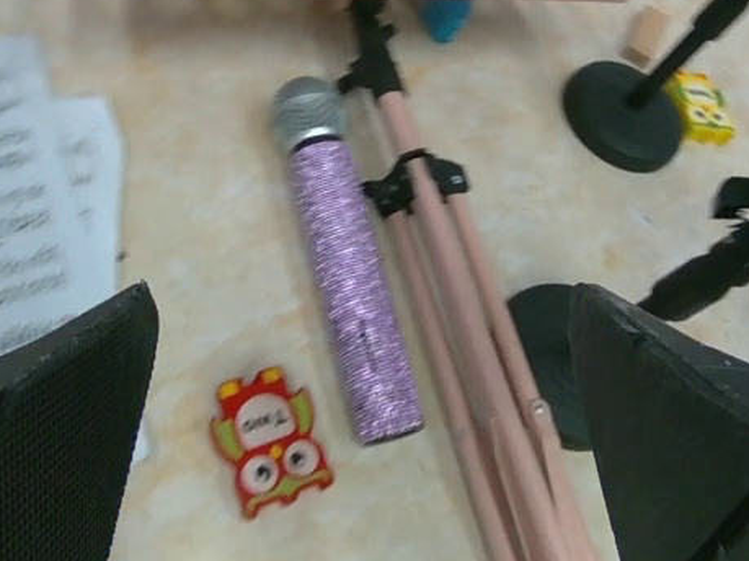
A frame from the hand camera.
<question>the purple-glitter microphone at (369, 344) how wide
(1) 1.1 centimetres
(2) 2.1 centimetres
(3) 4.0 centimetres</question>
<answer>(3)</answer>
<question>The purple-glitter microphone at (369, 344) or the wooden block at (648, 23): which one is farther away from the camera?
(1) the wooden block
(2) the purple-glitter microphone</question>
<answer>(1)</answer>
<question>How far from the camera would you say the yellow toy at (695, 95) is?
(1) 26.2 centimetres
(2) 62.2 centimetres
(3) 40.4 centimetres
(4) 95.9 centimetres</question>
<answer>(2)</answer>
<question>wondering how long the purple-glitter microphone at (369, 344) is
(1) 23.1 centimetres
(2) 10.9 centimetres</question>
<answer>(1)</answer>
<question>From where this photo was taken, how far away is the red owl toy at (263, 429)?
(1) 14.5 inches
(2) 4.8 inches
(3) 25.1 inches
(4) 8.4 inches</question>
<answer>(1)</answer>
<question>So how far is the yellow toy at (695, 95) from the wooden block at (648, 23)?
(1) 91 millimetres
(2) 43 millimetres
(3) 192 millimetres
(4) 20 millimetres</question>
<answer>(1)</answer>
